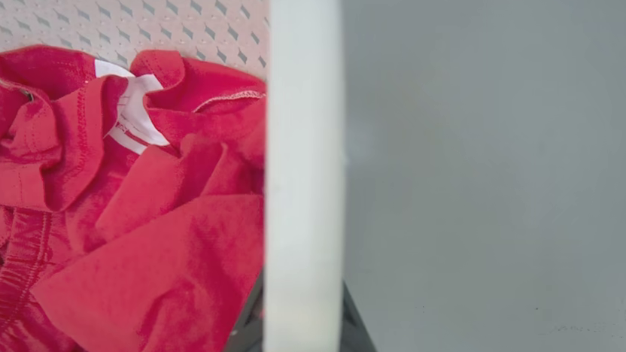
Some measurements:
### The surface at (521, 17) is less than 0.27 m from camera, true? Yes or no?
Yes

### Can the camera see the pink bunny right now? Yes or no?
No

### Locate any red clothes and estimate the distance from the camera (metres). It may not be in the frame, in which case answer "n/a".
(112, 221), 0.156 m

